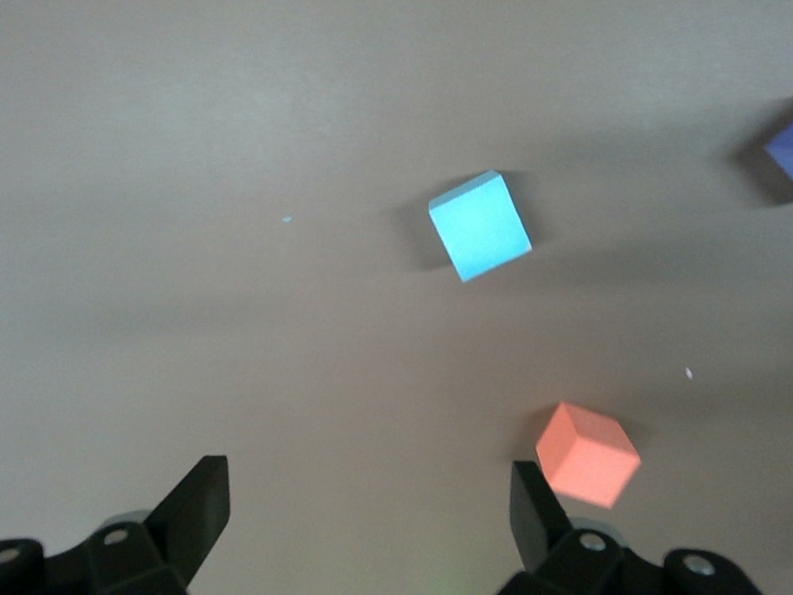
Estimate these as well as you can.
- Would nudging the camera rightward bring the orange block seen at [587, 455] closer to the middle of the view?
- Yes.
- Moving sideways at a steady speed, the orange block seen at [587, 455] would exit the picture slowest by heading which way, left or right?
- Left.
